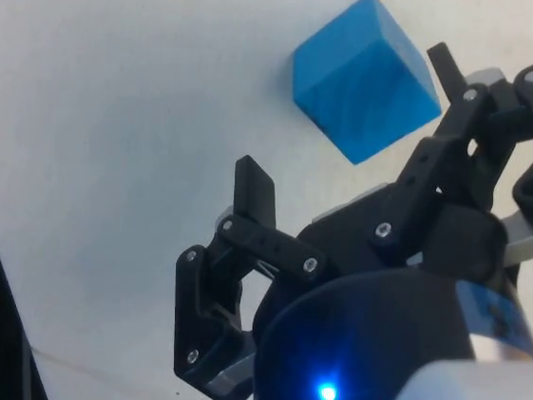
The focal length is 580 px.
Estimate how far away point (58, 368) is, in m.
0.506
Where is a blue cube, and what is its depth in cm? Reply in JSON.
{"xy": [362, 78], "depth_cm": 25.3}
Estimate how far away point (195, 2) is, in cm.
28.6
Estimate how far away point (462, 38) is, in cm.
29.2
